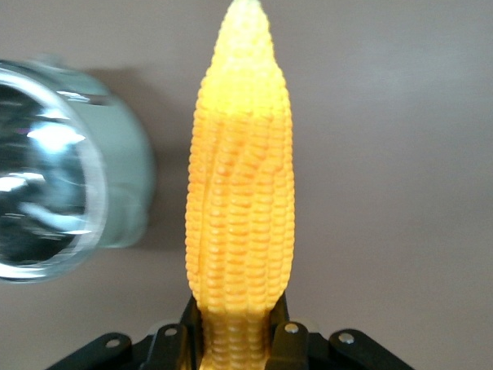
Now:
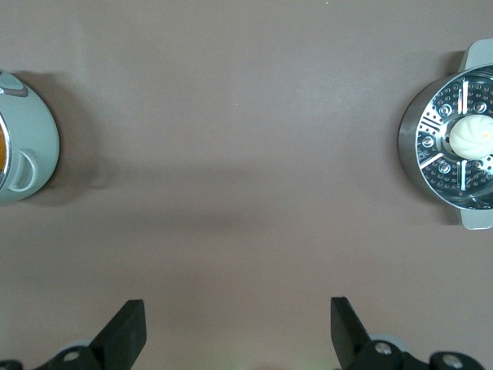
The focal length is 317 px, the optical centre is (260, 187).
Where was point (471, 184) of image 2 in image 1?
out of view
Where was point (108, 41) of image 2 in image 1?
[214, 10]
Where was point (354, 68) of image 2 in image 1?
out of view
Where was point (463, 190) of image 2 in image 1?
out of view
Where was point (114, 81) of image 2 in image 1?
hidden
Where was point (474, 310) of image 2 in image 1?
out of view
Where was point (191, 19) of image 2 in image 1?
out of view
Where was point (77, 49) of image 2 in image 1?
[169, 27]
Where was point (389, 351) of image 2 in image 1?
on the gripper
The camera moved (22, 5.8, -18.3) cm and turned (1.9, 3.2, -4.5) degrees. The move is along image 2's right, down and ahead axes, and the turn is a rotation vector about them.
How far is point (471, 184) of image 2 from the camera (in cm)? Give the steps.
Match in image 1: out of view, so can't triangulate
Estimated depth ~ 59.1 cm
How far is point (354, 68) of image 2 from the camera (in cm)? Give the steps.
Match in image 1: out of view, so can't triangulate
Estimated depth ~ 56.7 cm
